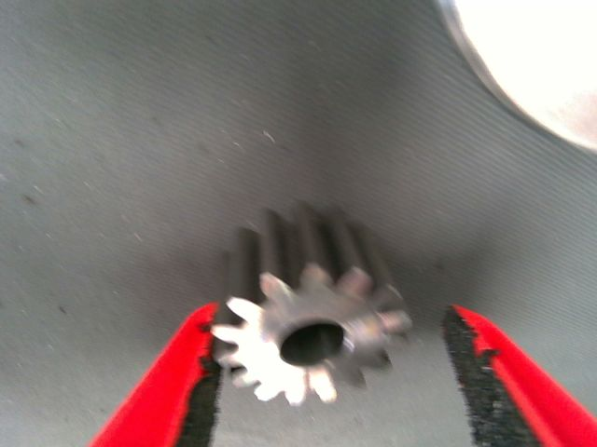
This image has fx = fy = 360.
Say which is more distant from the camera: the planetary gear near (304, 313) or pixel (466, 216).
My answer is pixel (466, 216).
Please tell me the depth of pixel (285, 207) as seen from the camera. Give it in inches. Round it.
Somewhere near 3 in.
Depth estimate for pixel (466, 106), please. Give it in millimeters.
About 79 mm from the camera.
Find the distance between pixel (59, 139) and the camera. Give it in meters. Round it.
That's 0.07 m.
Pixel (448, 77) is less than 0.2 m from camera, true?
yes
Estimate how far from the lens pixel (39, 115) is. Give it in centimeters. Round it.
About 7 cm from the camera.
